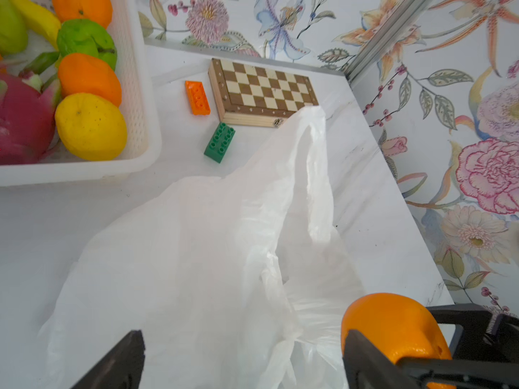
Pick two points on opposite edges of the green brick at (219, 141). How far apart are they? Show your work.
Physical span ≈ 6.6 cm
Edges: (211, 158), (228, 126)
Span in pixels = √((228 - 211)² + (158 - 126)²) = 36 px
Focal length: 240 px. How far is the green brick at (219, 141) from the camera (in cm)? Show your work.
Distance = focal length × physical span / span in pixels = 240 × 6.6 / 36 = 44.0 cm
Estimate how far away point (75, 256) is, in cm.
28.9
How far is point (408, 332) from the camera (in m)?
0.153
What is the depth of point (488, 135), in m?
0.505
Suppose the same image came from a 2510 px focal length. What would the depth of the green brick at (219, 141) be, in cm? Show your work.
Distance = focal length × physical span / span in pixels = 2510 × 6.6 / 36 = 460.2 cm
